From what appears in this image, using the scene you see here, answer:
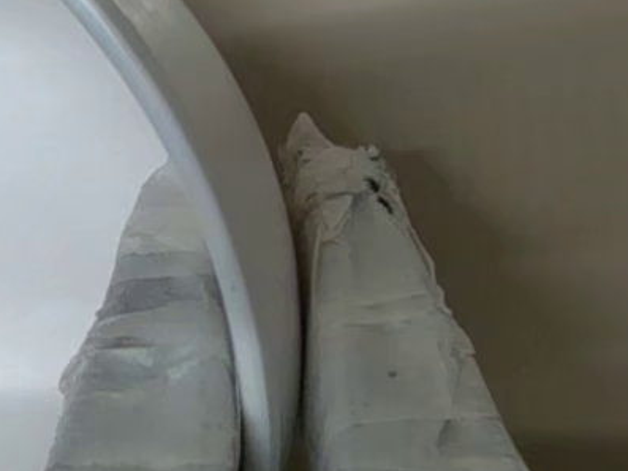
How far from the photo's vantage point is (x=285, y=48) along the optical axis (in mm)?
144

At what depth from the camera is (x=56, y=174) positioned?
15.4 centimetres

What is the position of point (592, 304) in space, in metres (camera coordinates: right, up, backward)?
(0.038, -0.009, -0.147)

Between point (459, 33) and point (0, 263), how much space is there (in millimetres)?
80

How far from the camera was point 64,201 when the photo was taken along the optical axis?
0.511 ft

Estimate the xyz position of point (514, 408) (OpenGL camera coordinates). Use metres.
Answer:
(0.029, -0.025, -0.155)

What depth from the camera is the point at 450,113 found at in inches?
5.58

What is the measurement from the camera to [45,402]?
166 mm

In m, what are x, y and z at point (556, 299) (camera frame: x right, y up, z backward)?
(0.033, -0.009, -0.148)

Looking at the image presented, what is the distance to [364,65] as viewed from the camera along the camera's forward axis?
14.2 cm

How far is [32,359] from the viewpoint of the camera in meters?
0.17

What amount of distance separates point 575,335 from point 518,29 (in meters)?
0.04

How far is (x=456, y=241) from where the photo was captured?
0.488 feet

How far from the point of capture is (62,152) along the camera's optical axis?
15.3 cm
